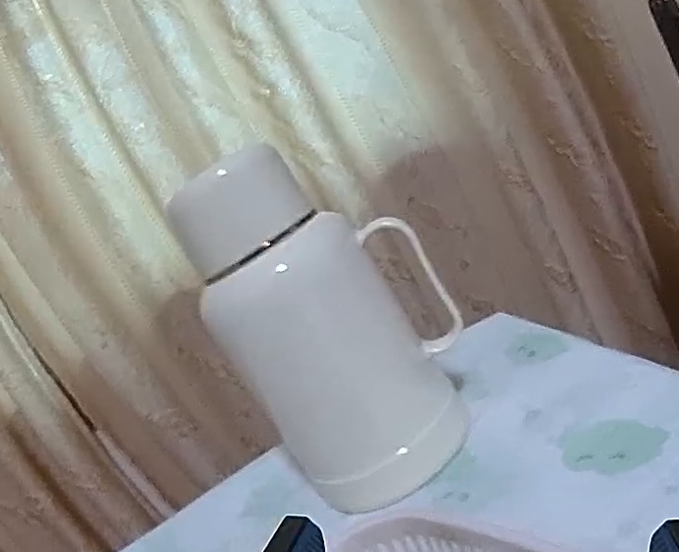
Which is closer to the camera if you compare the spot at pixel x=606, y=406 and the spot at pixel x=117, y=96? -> The spot at pixel x=606, y=406.
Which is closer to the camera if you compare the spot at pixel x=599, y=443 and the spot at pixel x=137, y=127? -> The spot at pixel x=599, y=443.
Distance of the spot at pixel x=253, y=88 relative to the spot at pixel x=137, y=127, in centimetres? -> Around 18.8 centimeters.
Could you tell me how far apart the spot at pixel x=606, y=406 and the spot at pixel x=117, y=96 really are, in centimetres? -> Around 79.9 centimeters.
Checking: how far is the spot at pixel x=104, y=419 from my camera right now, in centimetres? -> Around 93.5 centimeters.
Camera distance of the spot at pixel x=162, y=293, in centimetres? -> Around 96.8 centimeters.
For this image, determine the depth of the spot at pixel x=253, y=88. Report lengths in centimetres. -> Around 91.8 centimeters.
